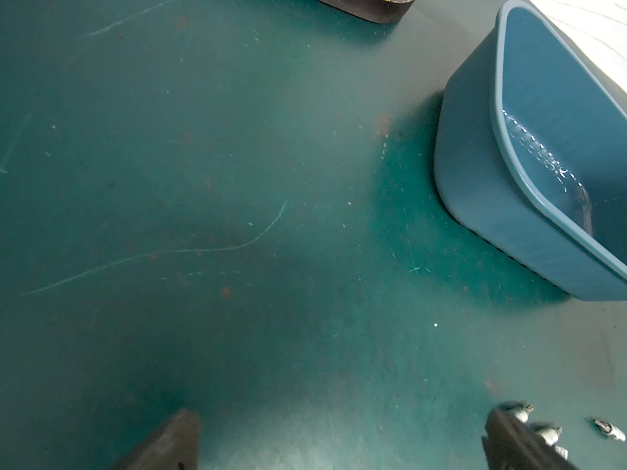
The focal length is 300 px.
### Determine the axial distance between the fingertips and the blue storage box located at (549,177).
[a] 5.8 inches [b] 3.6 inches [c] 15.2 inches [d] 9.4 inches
[d] 9.4 inches

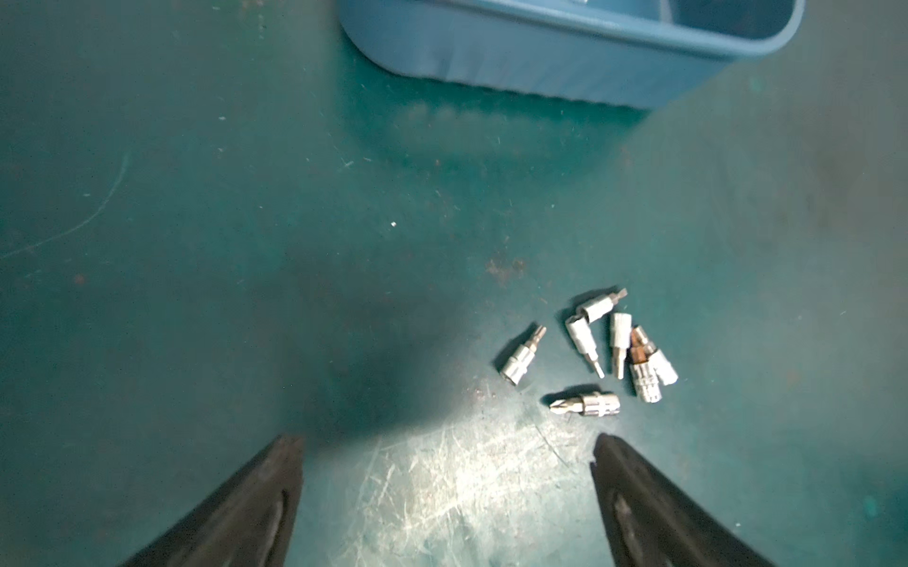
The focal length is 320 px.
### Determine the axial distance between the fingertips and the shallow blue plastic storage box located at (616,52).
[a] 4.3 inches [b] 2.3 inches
[a] 4.3 inches

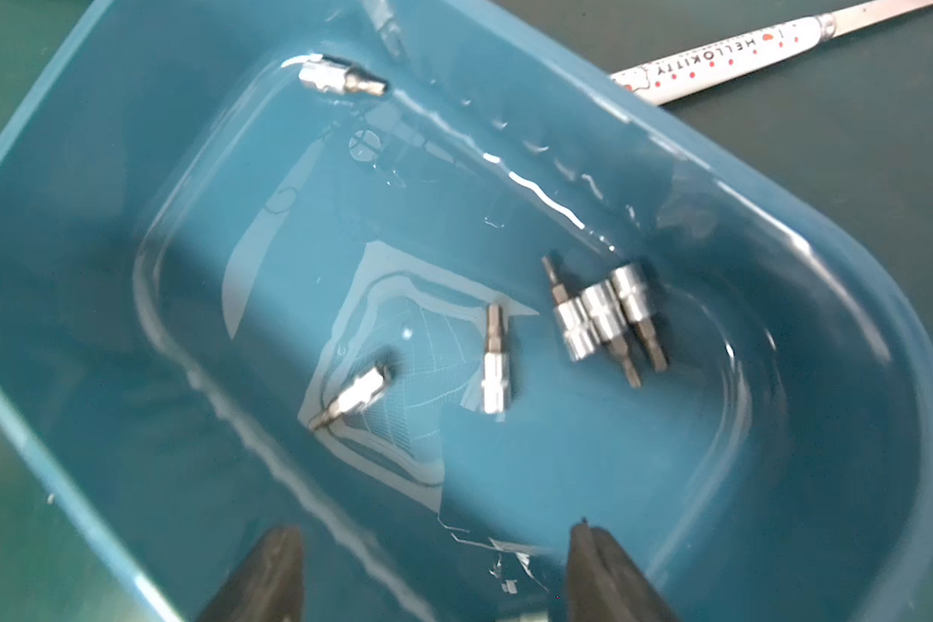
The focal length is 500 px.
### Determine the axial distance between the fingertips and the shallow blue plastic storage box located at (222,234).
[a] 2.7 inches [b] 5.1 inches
[b] 5.1 inches

